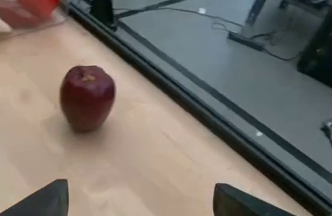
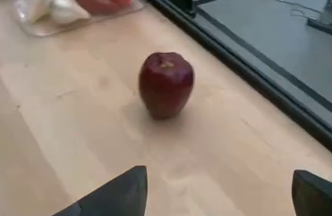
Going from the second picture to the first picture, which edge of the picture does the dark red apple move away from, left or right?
Right.
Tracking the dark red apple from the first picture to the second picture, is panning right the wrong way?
No.
